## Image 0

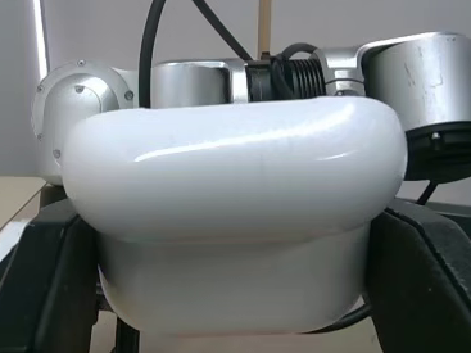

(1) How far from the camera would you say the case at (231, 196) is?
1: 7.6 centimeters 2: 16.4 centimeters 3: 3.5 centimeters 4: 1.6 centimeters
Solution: 1: 7.6 centimeters
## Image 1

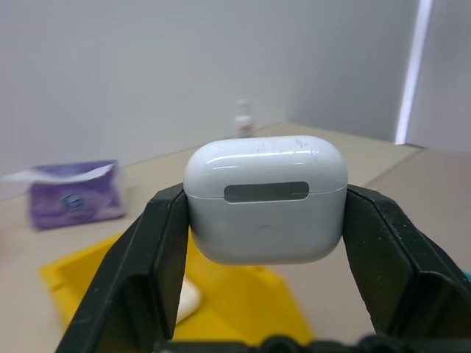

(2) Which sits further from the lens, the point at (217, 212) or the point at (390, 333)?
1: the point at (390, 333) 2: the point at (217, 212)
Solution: 2: the point at (217, 212)
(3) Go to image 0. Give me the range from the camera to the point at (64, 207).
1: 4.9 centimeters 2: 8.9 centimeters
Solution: 2: 8.9 centimeters
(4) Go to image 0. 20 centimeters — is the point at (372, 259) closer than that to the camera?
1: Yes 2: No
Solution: 1: Yes
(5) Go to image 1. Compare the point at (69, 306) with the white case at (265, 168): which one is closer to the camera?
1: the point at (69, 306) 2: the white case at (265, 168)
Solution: 2: the white case at (265, 168)
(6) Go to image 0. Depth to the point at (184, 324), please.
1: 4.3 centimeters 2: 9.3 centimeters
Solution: 2: 9.3 centimeters
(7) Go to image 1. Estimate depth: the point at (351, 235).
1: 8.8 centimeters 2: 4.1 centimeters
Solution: 1: 8.8 centimeters
